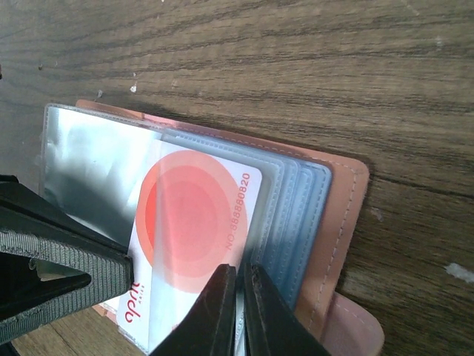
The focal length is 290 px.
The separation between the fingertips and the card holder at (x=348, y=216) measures 4.1cm.
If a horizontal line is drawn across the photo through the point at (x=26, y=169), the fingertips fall below it.
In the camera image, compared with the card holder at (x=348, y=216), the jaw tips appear lower.
